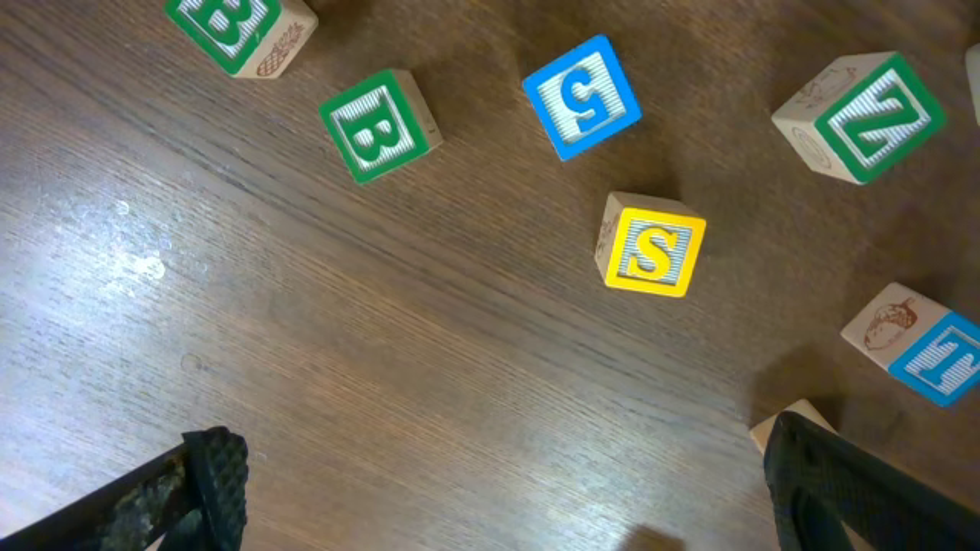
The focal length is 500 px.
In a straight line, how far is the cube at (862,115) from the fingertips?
approximately 15.8cm

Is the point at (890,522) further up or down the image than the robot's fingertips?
down

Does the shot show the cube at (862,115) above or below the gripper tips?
above

